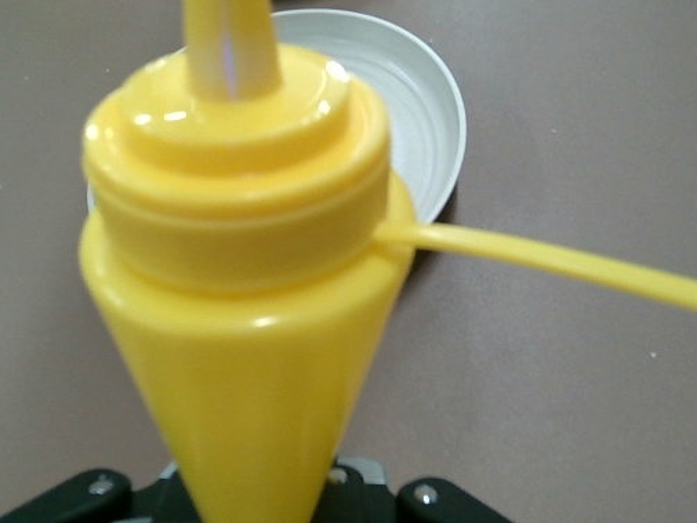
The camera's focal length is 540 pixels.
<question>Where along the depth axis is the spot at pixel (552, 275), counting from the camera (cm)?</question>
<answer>Around 24.2 centimetres.</answer>
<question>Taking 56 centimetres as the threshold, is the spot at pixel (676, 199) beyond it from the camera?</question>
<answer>No.</answer>
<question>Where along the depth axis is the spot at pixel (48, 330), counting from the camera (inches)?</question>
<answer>Around 10.4 inches.</answer>
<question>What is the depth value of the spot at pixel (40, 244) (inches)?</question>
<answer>Around 11.5 inches.</answer>
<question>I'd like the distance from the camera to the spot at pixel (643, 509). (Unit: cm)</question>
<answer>Around 19.4 centimetres.</answer>
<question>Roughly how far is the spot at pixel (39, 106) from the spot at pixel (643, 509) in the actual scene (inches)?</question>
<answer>Around 15.8 inches.</answer>
